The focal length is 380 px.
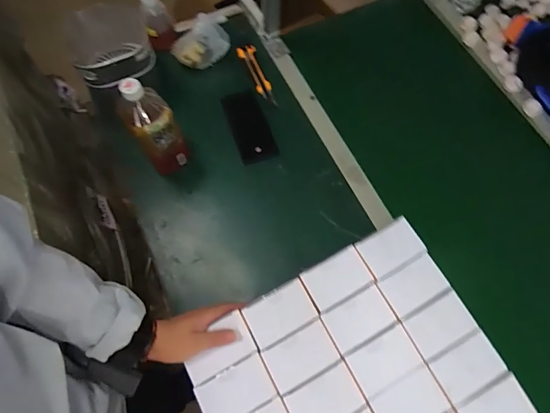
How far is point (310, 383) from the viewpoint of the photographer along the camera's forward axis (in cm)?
53.4

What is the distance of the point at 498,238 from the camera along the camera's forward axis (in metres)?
1.082

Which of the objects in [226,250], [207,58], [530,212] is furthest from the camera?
[530,212]

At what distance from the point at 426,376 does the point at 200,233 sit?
43.6 centimetres

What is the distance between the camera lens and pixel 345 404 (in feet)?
1.717

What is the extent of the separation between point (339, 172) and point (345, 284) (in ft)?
0.853

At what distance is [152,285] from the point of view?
1.125 meters

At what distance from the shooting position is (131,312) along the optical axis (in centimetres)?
49.5

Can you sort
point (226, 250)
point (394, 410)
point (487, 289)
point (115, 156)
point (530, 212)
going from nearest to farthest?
point (394, 410) < point (226, 250) < point (530, 212) < point (487, 289) < point (115, 156)

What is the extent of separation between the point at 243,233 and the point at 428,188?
23.78 inches

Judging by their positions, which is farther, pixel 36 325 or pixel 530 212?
pixel 530 212

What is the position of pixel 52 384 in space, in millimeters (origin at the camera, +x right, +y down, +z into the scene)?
(-234, 187, 423)

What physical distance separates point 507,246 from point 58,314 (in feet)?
3.640

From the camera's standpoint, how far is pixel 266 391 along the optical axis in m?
0.531

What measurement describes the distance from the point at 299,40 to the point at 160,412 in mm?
1131

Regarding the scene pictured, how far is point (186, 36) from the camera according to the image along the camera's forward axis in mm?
812

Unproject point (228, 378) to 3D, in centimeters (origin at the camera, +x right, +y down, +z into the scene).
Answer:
(-6.4, 23.5, 53.7)

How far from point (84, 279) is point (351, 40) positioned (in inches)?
33.37

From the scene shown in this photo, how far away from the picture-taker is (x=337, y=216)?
731 millimetres

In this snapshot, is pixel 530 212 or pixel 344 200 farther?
pixel 530 212

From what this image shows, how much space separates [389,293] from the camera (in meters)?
0.575

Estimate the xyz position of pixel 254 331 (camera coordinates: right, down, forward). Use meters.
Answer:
(-0.029, 0.178, 0.558)

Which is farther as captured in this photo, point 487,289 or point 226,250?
point 487,289
